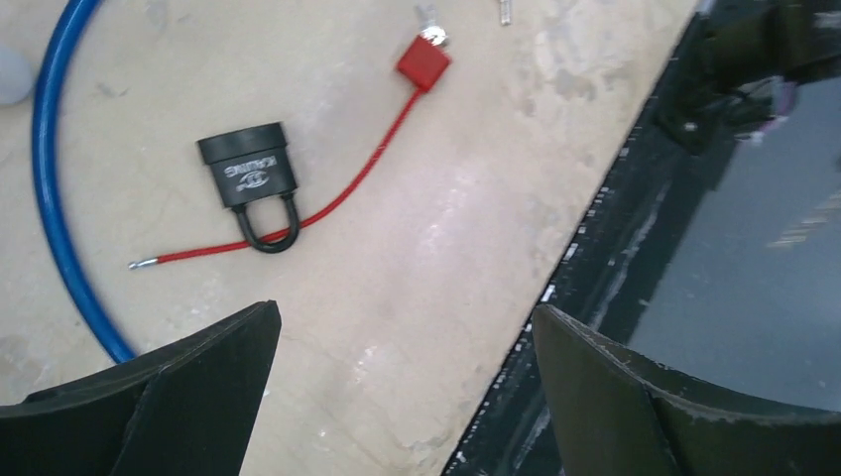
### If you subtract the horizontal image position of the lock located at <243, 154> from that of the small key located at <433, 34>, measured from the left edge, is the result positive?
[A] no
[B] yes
B

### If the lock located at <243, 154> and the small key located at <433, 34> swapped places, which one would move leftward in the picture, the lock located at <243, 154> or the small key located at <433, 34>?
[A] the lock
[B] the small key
B

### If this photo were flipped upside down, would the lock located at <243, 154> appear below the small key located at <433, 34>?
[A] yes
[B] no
B

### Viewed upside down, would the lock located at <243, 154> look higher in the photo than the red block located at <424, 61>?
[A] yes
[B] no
A

